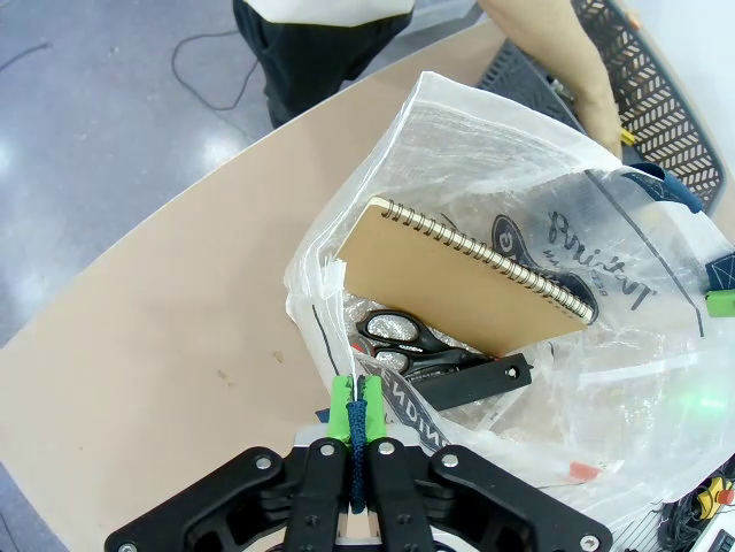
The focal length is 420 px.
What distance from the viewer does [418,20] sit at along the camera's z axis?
1.33 metres

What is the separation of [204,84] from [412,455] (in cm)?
145.5

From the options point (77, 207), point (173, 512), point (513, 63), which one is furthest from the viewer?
point (77, 207)

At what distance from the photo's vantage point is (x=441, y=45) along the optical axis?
450 mm

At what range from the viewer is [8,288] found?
1.08m

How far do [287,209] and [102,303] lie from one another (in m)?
0.21

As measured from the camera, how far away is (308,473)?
92 millimetres

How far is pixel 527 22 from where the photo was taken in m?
0.29

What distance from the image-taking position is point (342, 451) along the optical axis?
0.10m

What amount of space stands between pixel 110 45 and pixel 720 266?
1781mm

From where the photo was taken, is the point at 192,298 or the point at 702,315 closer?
the point at 702,315

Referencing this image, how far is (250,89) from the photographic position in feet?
4.15

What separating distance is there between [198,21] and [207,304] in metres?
1.39

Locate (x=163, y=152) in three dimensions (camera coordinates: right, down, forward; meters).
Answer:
(-0.664, -0.420, 1.203)

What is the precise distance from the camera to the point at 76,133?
1148mm

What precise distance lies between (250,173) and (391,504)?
0.37 m

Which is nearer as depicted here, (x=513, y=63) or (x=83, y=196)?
(x=513, y=63)

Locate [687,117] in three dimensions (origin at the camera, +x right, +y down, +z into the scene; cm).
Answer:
(39.3, -20.1, 37.5)

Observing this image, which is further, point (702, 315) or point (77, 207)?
point (77, 207)

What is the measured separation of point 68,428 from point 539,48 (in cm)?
59.6

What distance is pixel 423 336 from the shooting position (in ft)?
1.12

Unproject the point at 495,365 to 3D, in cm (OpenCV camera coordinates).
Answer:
(10.5, 6.8, 32.5)

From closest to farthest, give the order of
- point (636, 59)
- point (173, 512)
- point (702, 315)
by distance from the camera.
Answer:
point (173, 512) < point (702, 315) < point (636, 59)
